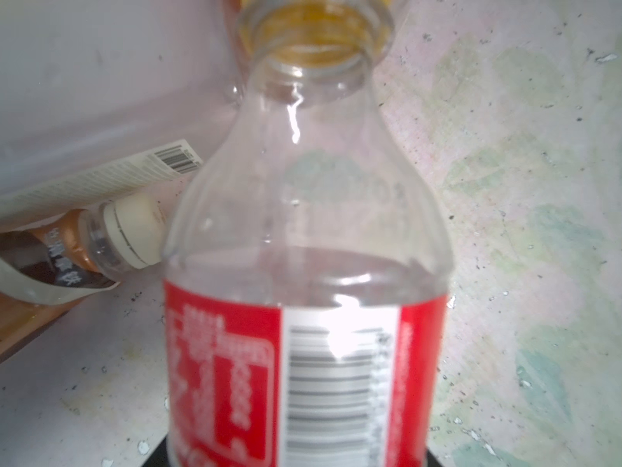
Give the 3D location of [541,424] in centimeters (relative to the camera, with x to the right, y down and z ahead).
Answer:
(13.6, 10.6, 16.0)

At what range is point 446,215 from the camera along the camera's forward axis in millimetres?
157

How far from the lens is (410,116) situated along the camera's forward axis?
0.156m

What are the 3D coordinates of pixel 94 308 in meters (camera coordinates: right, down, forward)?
(-0.123, 0.039, 0.134)

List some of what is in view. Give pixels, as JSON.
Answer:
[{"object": "red-labelled bottle", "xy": [304, 283]}]

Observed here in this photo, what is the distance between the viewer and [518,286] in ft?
0.527

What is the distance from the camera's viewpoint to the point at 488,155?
0.160m

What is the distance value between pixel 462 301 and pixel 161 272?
0.173 meters

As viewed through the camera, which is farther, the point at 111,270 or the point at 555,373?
the point at 555,373

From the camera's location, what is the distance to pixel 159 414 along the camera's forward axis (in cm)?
13.7

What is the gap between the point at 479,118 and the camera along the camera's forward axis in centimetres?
16.0

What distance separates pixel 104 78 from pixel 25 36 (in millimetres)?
29

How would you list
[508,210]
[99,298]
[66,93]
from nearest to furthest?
[66,93] → [99,298] → [508,210]

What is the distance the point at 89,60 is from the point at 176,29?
0.100 feet

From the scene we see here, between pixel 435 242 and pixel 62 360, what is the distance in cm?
22.3

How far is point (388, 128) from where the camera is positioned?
0.155 m

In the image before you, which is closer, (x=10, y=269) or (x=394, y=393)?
(x=394, y=393)

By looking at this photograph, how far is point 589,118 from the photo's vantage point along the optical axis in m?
0.166
